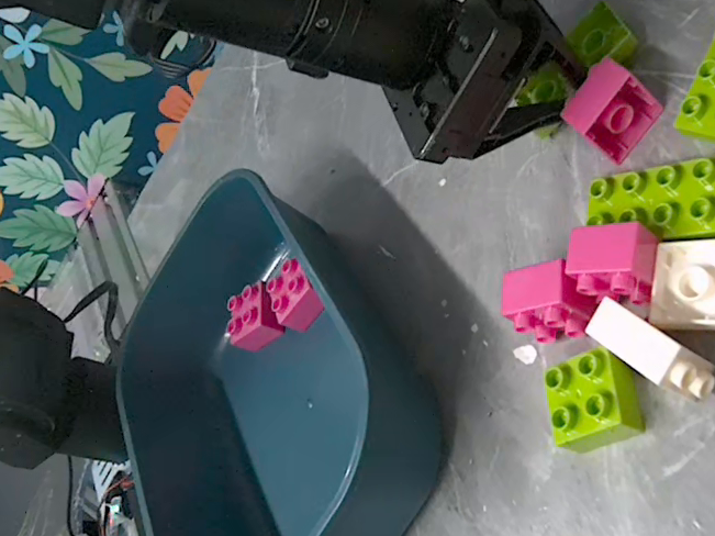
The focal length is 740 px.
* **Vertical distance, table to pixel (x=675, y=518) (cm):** 0.0
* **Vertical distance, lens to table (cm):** 27.3
